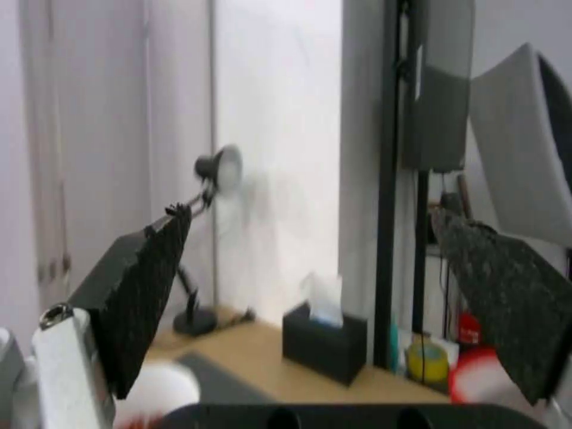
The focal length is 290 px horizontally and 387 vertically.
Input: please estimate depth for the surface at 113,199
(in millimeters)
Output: 1131 millimeters
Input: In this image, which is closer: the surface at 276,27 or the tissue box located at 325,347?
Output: The tissue box located at 325,347
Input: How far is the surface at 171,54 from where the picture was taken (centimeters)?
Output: 117.4 centimeters
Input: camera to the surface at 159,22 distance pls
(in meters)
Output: 1.208 meters
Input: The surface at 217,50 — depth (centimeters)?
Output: 107.6 centimeters
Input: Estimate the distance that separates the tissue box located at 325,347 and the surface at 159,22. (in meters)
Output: 1.163 meters
